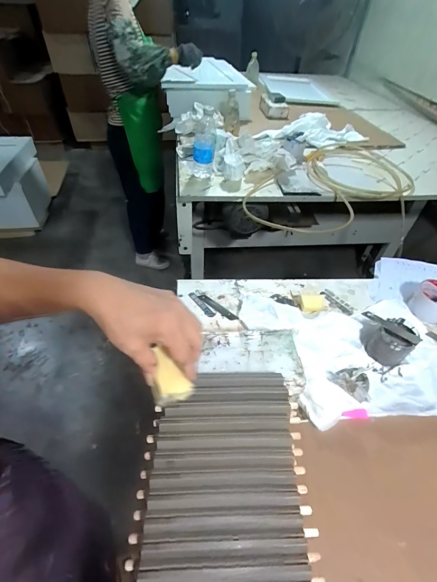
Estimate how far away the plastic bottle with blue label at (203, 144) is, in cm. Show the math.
Endpoints: (207, 109), (201, 179)
Physical size ≈ 22.7 cm
Apparent size = √((207 − 201)² + (179 − 109)²) = 70 px
Focal length ≈ 290 px
Depth = focal length × physical size / apparent size = 290 × 22.7 / 70 = 94.0 cm
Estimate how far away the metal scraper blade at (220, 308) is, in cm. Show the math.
Endpoints: (199, 295), (235, 319)
Physical size ≈ 9.3 cm
Apparent size = √((235 − 199)² + (319 − 295)²) = 43 px
Depth = focal length × physical size / apparent size = 290 × 9.3 / 43 = 62.7 cm
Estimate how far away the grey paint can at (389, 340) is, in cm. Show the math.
Endpoints: (402, 322), (373, 359)
Physical size ≈ 8.8 cm
Apparent size = √((402 − 373)² + (359 − 322)²) = 47 px
Depth = focal length × physical size / apparent size = 290 × 8.8 / 47 = 54.3 cm
